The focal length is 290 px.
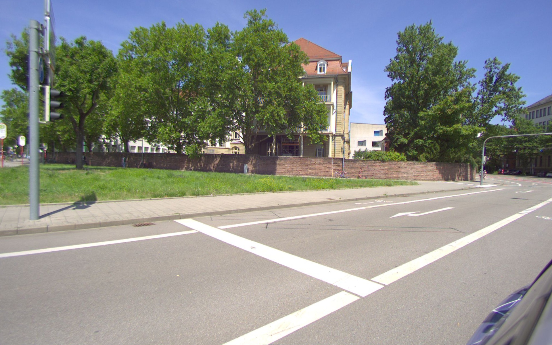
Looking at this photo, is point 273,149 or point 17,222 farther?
point 273,149

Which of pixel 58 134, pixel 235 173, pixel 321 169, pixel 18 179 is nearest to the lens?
pixel 18 179

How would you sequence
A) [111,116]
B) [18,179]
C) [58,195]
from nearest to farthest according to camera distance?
1. [58,195]
2. [18,179]
3. [111,116]

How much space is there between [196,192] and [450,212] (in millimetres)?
9760

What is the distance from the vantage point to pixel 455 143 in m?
35.8

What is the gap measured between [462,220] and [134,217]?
9.56m

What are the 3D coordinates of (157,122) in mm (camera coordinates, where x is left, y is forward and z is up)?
(15970, 39525, 6195)

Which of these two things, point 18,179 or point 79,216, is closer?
point 79,216

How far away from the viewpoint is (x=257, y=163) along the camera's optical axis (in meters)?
35.9

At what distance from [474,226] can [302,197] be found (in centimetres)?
668

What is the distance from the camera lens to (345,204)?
1197 cm

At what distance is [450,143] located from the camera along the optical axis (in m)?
35.1

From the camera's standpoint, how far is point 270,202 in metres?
11.2

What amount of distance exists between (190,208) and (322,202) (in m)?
5.77

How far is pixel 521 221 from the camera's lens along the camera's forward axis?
8645 mm

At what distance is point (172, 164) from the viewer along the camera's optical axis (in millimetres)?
40294

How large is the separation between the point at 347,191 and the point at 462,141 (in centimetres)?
2768

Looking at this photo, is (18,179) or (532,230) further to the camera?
(18,179)

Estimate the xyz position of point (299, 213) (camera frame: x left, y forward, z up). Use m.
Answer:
(-0.91, 9.51, -1.41)

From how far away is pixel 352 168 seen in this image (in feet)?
110

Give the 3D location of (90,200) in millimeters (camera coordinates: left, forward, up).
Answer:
(6077, 9519, -995)

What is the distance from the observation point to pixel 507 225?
313 inches

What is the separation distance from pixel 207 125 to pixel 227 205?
23.1m
